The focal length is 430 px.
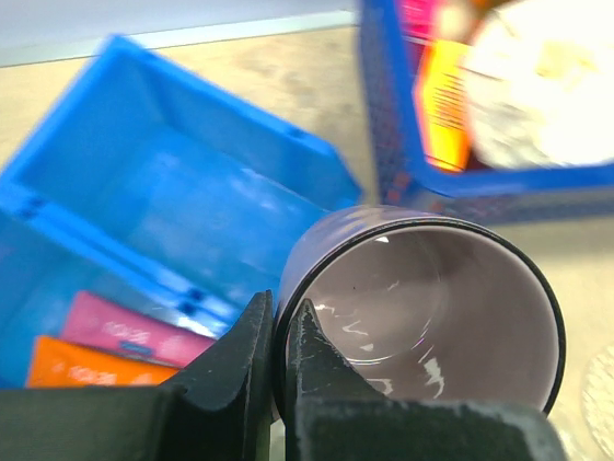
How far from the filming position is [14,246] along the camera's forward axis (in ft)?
1.065

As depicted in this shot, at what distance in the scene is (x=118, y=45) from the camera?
340 millimetres

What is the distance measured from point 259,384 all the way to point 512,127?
0.243 m

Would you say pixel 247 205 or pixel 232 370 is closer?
pixel 232 370

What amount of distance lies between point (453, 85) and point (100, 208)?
32.8 cm

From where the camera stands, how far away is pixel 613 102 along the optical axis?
23.0 cm

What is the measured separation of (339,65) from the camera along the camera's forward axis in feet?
1.558

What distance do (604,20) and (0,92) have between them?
0.535m

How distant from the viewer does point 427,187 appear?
9.10 inches

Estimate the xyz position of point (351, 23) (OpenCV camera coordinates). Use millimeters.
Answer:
(52, -240, 493)

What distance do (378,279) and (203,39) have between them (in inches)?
16.20

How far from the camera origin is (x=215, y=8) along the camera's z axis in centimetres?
47.3

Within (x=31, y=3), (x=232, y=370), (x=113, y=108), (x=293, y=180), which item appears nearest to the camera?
(x=232, y=370)

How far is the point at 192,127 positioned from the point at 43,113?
16.6cm

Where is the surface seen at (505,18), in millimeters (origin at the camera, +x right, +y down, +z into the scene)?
(129, -138, 276)

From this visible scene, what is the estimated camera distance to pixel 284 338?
0.100 metres

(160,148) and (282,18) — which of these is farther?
(282,18)

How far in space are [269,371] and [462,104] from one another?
268 millimetres

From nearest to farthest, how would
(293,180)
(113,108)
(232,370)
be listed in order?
(232,370)
(113,108)
(293,180)

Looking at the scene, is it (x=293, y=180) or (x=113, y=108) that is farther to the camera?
(x=293, y=180)

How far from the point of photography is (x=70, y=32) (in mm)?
471

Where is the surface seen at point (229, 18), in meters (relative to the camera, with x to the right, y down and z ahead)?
(-0.089, -0.244, 0.489)

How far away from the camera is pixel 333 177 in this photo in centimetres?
35.8
